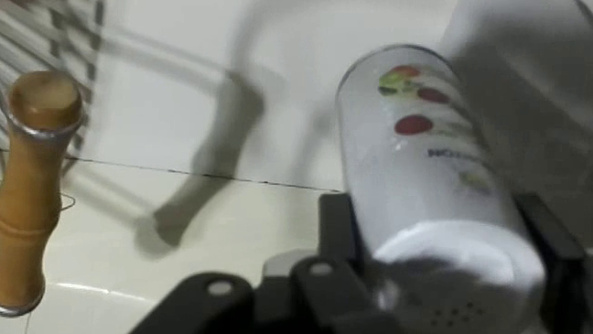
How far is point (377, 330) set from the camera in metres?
0.100

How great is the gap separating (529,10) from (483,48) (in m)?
0.028

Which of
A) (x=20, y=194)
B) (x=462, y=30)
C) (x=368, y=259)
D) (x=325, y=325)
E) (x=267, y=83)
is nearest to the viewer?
(x=325, y=325)

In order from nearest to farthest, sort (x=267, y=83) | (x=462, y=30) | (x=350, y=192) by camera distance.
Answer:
(x=350, y=192)
(x=462, y=30)
(x=267, y=83)

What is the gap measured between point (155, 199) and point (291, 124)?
0.354 feet

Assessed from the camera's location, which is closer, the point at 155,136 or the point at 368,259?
the point at 368,259

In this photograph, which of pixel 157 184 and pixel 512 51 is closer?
pixel 512 51

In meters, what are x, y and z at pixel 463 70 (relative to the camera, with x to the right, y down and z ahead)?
(0.083, -0.048, 0.332)

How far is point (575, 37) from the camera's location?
31.1 centimetres

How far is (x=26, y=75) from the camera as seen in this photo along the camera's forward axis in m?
0.201

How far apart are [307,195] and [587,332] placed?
293mm

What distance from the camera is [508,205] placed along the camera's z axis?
0.145 meters

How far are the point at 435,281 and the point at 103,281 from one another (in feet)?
1.240

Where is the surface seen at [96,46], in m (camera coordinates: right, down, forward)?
(-0.101, -0.061, 0.341)

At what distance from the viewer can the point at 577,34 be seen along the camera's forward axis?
0.310 metres

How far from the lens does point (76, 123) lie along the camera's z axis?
202 millimetres

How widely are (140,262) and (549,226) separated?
0.354 metres

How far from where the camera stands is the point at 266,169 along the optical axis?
1.291ft

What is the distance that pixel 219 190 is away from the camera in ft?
1.344

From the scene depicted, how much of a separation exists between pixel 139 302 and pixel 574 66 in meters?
0.321

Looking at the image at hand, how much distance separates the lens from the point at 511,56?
323 millimetres

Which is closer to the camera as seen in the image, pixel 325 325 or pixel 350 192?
pixel 325 325

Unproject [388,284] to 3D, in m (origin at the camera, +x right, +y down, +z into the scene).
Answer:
(0.019, 0.024, 0.139)
